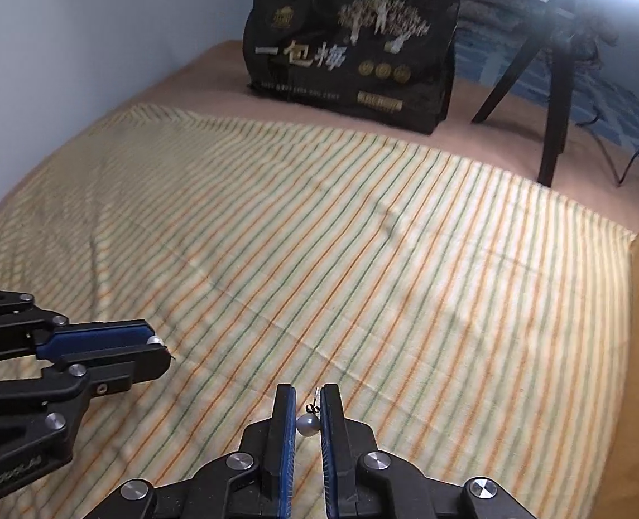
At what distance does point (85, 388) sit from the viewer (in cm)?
9.6

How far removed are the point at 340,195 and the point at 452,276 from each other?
98 mm

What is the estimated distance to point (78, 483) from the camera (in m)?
0.11

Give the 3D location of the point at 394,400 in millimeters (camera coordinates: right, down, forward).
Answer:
(35, 63, 144)

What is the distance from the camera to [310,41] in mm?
320

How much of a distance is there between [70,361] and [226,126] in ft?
0.89

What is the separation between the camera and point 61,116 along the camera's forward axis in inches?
13.65

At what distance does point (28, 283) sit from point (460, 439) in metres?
0.31

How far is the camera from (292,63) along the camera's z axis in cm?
34.0

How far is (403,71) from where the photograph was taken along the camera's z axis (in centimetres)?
28.2

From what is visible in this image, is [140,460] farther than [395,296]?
No

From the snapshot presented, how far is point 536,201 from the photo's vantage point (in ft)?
0.78

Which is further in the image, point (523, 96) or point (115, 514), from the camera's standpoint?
point (523, 96)

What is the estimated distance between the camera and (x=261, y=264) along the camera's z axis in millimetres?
201

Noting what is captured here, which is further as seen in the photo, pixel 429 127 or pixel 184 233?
pixel 429 127

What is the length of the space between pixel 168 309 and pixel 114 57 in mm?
448

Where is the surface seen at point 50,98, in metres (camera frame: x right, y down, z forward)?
(-0.352, -0.234, 0.318)

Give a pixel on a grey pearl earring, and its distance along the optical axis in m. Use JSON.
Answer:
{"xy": [306, 426], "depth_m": 0.110}
